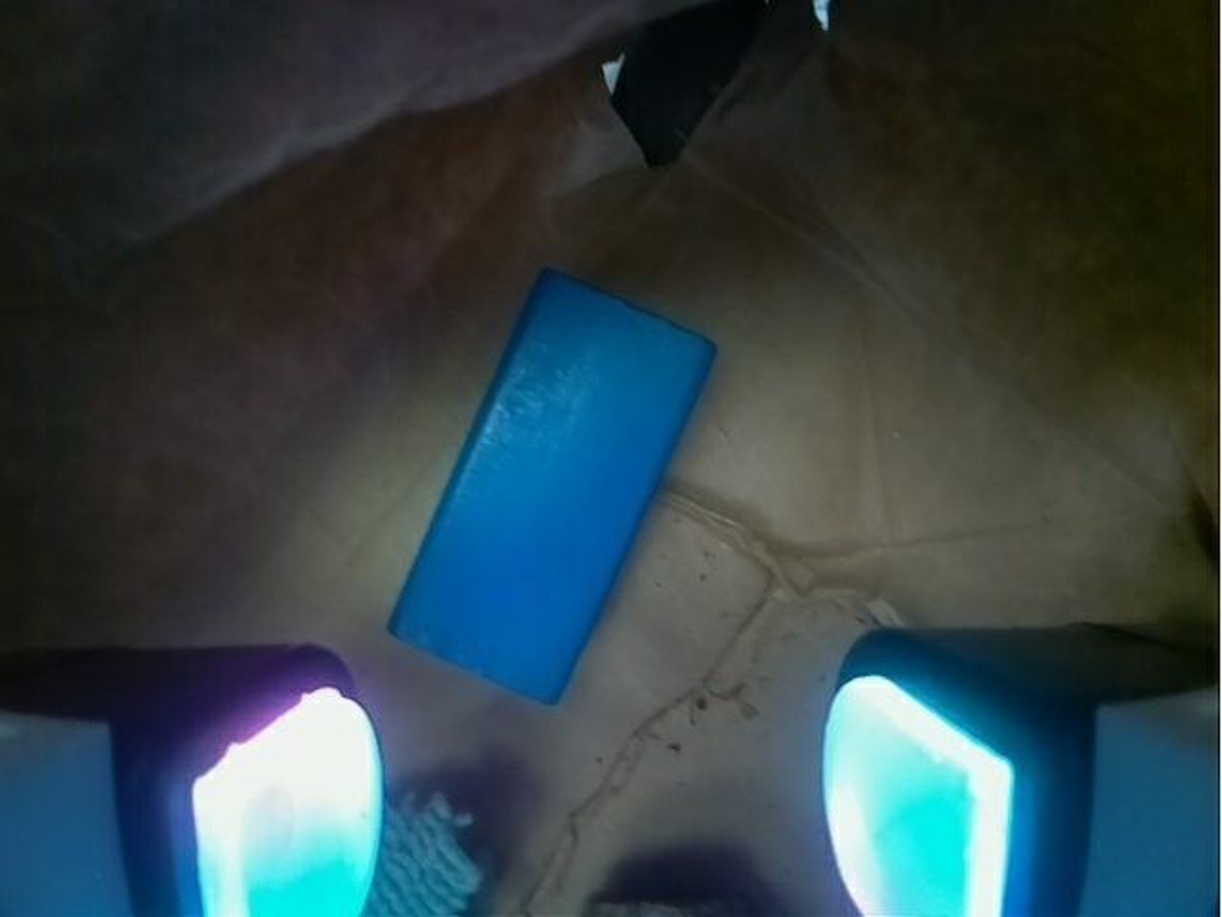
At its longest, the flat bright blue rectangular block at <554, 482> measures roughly 61 mm.
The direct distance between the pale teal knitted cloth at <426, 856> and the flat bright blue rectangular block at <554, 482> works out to 68 mm.
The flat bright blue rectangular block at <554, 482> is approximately 29 mm in width.
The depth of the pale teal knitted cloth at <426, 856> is 104 mm.
